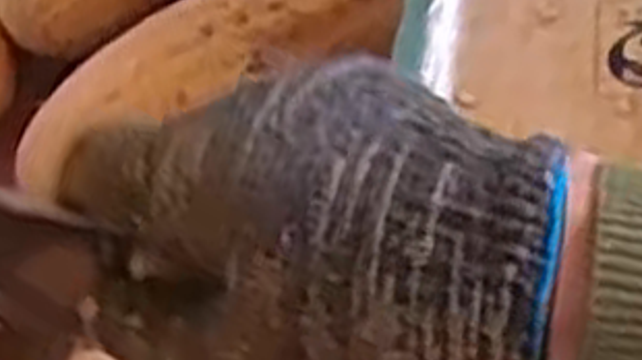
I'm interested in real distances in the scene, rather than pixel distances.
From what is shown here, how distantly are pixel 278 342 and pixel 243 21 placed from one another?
26.87 inches

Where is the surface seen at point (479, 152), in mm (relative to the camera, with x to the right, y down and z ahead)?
(37, -7, 362)

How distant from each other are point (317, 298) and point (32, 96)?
841 millimetres

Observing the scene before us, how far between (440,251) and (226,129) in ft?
0.182

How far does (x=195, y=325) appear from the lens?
1.182ft

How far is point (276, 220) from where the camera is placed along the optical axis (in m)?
0.343

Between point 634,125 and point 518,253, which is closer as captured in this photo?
point 518,253

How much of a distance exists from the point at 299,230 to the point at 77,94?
680 mm

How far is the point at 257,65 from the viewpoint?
994mm

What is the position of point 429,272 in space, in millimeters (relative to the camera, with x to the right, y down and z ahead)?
(24, 20, 340)

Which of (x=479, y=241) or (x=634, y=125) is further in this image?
(x=634, y=125)

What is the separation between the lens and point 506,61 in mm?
758

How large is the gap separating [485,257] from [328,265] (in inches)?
1.38

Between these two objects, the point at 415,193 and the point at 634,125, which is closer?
the point at 415,193

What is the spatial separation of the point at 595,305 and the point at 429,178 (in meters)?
0.047

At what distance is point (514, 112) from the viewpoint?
73.9 cm

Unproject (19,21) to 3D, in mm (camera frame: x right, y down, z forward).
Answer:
(-221, -116, 1125)

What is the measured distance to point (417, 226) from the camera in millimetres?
346

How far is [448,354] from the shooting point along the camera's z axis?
34.5 cm

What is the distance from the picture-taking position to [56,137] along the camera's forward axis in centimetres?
100.8

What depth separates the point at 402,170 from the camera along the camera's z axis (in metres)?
0.353
